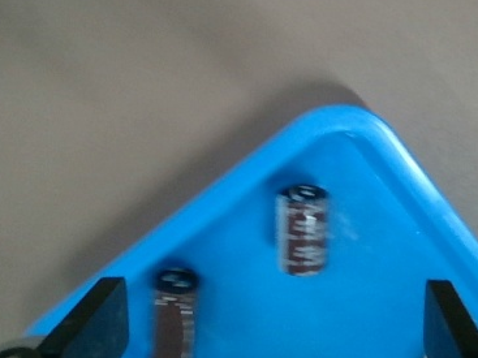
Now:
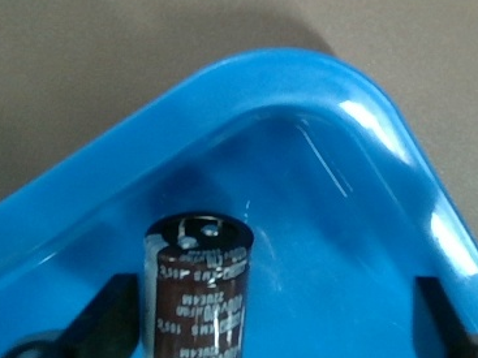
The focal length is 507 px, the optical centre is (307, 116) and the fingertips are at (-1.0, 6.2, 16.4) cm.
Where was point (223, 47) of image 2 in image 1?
[306, 104]
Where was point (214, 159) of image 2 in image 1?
[307, 157]
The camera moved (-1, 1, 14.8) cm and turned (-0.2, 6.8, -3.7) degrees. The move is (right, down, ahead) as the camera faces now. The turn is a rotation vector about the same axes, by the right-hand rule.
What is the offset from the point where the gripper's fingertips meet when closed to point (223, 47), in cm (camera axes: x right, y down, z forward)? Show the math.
Same point in image 1: (306, 104)
Lens distortion: small
With the camera's turn undone = (306, 104) rotated by (0.2, -6.8, 3.7) degrees = (246, 100)
Shift in y = 100 - 47 = 53 px
Pixels from centre = 100 - 116 = -16 px
Depth = (focal length * move down - pixels from centre * move ahead) / shift = (507 * 1 - (-16) * 14.8) / 53 = (507 - (-236.8)) / 53 = 743.8 / 53 = 14.0 cm
Right of the camera = (x - centre x) * depth / focal length = (223 - 307) * 14.0 / 507 = -2.3 cm
Down from the camera = (y - centre y) * depth / focal length = (47 - 116) * 14.0 / 507 = -1.9 cm
Offset = (right, down, depth) - fingertips = (-2.3, -1.9, 14.0) - (-1.0, 6.2, 16.4) = (-1.3, -8.1, -2.4) cm
Between the fingers? no
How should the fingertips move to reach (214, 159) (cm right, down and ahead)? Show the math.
Same point in image 1: (307, 157)
Lens distortion: small
With the camera's turn undone = (307, 157) rotated by (0.2, -6.8, 3.7) degrees = (244, 153)
Shift in x = 244 - 214 = 30 px
Pixels from centre = 244 - 307 = -63 px
Depth = (focal length * move right - pixels from centre * move ahead) / shift = (507 * (-1) - (-63) * 14.8) / 30 = (-507 - (-932.4)) / 30 = 425.4 / 30 = 14.2 cm
Right of the camera = (x - centre x) * depth / focal length = (214 - 307) * 14.2 / 507 = -2.6 cm
Down from the camera = (y - centre y) * depth / focal length = (159 - 116) * 14.2 / 507 = 1.2 cm
Offset = (right, down, depth) - fingertips = (-2.6, 1.2, 14.2) - (-1.0, 6.2, 16.4) = (-1.6, -5.0, -2.2) cm
Between the fingers? no
